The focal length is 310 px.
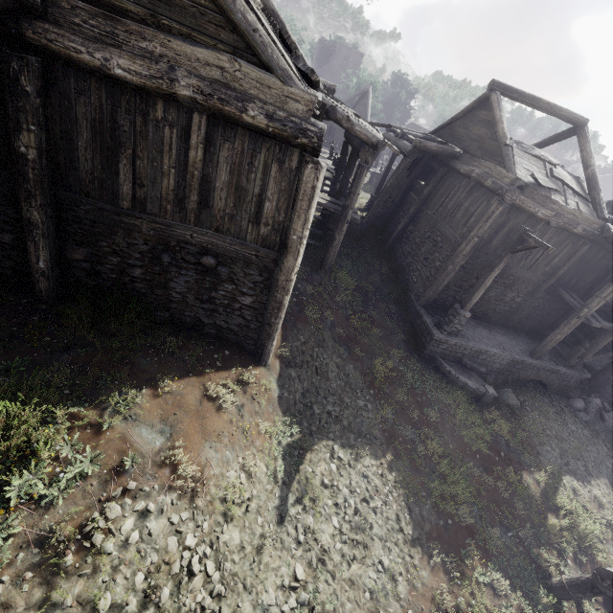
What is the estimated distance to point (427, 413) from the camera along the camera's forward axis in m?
11.0

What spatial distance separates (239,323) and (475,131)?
14.4m

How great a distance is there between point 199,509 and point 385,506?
5340mm

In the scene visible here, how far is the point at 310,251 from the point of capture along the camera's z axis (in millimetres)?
13297

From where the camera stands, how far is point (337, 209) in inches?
445

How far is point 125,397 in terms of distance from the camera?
18.4 feet

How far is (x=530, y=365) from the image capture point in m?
13.5

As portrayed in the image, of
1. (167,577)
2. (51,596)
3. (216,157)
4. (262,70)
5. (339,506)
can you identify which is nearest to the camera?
(51,596)

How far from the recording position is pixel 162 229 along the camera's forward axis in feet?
20.3

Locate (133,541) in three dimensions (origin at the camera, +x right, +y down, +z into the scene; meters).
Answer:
(-2.37, 3.22, 4.20)

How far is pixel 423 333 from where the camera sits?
13.0 m

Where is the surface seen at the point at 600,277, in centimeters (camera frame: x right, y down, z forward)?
(1370, -136, 1430)

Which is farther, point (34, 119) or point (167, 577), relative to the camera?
point (34, 119)

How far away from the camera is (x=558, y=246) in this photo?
1317 cm

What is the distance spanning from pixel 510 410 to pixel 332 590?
1008cm

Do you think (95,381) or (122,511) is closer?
(122,511)

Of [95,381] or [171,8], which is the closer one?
[171,8]

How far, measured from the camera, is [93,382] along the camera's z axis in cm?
561

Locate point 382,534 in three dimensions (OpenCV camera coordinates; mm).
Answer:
(1909, 5727, 7684)

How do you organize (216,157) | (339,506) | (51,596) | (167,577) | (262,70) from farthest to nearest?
(339,506) → (216,157) → (262,70) → (167,577) → (51,596)

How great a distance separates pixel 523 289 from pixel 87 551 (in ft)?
56.2

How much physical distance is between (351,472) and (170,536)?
5.22m

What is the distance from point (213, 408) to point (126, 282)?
341 centimetres
